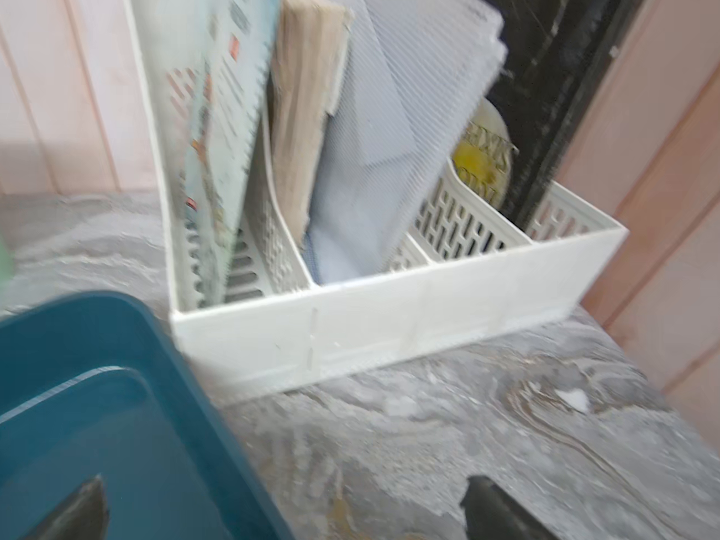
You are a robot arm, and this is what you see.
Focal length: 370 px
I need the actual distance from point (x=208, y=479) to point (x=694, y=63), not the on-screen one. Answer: 0.438 m
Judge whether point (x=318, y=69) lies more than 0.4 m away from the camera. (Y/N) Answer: N
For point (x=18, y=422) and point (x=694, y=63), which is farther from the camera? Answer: Point (x=694, y=63)
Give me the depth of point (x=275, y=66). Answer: 0.254 m
